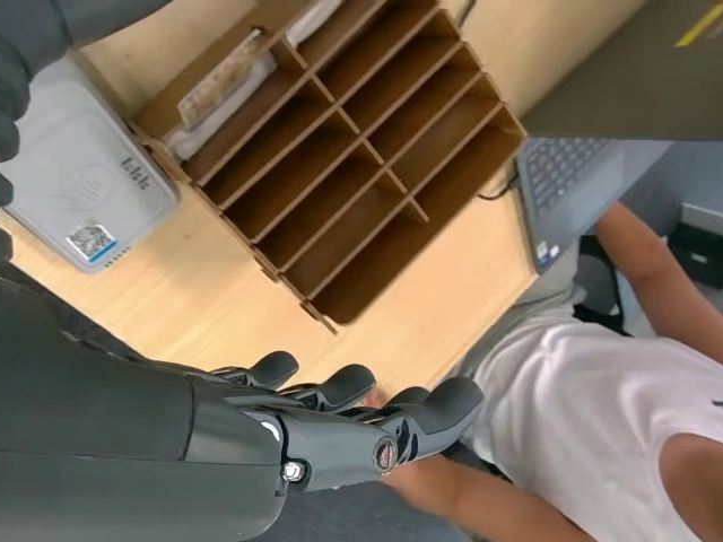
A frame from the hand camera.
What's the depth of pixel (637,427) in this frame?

27.4 in

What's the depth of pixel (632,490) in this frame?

26.1 in

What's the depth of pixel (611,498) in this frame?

26.4 in

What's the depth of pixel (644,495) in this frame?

25.8 in

